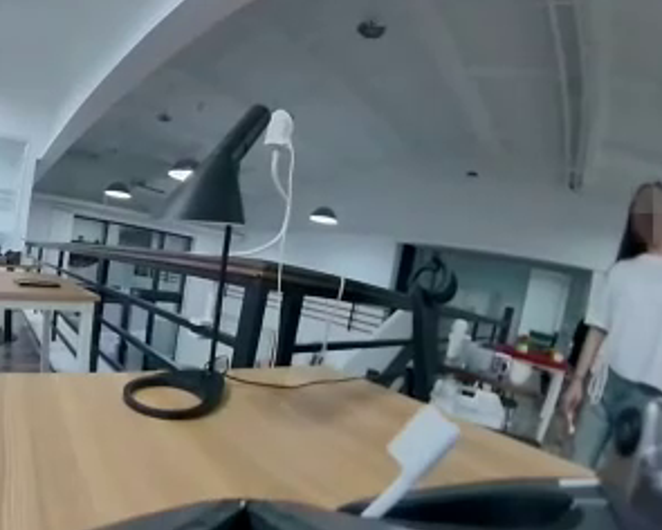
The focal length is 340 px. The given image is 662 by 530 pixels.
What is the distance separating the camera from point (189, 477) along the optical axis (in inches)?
10.84

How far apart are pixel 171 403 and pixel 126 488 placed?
0.207 m

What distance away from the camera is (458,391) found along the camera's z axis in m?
1.285

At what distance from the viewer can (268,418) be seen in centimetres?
47.0

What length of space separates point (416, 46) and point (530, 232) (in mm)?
3145

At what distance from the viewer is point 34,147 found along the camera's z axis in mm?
3222

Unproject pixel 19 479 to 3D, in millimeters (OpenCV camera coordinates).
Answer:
(-266, 182, 174)

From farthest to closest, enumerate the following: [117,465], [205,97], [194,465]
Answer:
1. [205,97]
2. [194,465]
3. [117,465]

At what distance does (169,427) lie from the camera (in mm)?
359

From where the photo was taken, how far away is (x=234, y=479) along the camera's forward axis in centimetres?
29.4

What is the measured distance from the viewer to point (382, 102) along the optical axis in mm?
4060

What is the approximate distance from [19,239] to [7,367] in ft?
7.530

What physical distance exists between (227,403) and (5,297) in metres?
1.149

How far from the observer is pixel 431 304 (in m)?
1.169

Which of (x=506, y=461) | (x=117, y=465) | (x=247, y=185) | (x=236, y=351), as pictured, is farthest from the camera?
(x=247, y=185)

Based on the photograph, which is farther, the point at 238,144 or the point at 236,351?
the point at 236,351

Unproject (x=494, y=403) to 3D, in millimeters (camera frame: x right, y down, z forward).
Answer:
(632, 484, 1195)

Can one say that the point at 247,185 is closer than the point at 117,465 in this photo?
No

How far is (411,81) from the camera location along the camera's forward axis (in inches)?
143.39

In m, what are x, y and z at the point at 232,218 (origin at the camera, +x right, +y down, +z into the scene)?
(-0.134, -0.067, 0.461)

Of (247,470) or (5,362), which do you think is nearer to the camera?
(247,470)

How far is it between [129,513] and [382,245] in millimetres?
5375

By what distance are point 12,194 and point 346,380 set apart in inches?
187.30
